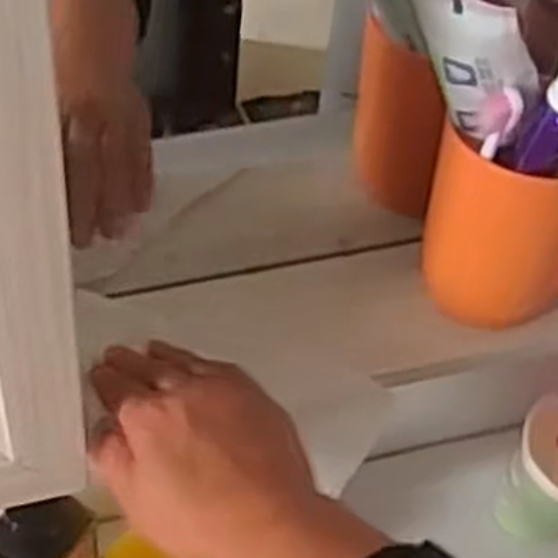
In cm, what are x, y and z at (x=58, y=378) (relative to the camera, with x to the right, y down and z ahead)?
(-9.2, 4.1, 43.2)

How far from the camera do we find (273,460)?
0.442 meters

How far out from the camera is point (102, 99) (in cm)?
63.7

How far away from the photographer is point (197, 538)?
423 millimetres

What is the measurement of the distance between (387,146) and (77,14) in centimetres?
21.3

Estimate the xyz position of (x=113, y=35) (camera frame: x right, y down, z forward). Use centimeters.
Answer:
(-10.6, -15.4, 68.5)

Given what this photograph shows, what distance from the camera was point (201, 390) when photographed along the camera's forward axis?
1.525 feet

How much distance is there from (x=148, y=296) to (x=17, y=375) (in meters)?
0.152

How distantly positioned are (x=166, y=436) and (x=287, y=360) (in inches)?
5.08

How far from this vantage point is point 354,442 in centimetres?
54.5

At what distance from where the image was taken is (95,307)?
1.817 feet

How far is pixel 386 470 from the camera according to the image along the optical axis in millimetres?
772

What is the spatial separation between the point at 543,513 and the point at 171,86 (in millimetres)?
1795

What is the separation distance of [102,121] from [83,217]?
7.0 cm

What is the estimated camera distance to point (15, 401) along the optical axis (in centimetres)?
43.5

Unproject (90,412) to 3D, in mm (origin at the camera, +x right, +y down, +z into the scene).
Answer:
(-88, 62, 484)

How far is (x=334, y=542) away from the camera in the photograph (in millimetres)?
414
